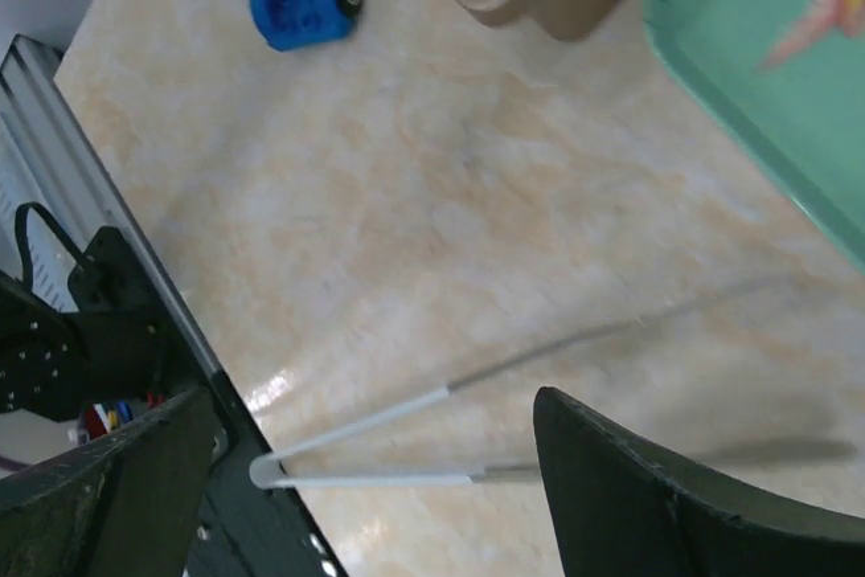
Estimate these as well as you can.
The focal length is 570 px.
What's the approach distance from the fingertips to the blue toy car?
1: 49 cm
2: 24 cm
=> 2
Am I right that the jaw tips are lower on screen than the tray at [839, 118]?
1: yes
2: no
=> 1
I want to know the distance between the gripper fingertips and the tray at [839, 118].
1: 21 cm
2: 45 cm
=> 1
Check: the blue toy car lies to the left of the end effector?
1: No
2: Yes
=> 2
